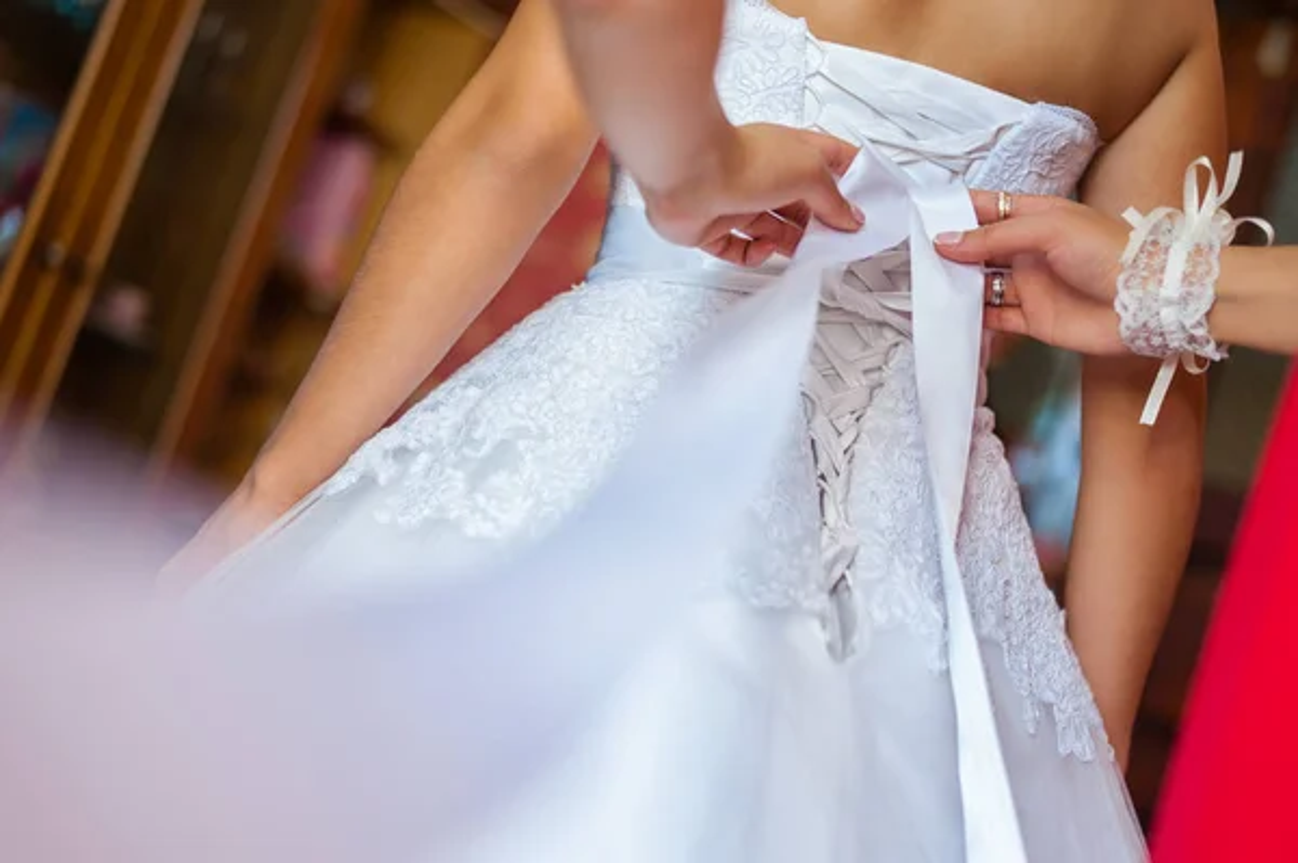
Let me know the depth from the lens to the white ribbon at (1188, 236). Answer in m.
~1.47 m
